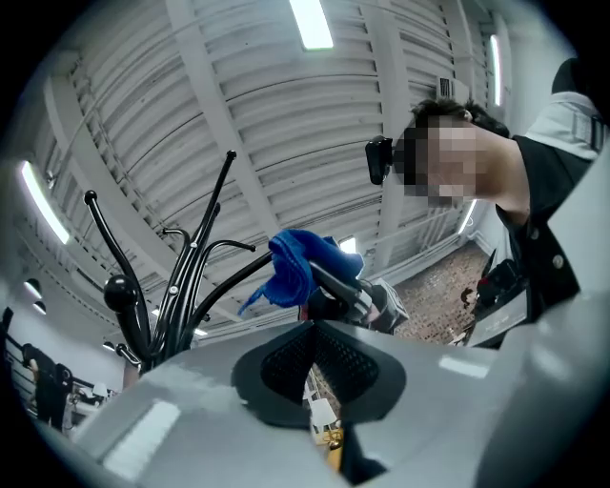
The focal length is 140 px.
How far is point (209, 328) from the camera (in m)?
2.957
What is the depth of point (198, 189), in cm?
128.4
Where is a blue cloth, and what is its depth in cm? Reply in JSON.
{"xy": [293, 248], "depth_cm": 16.4}
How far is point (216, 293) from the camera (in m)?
0.169
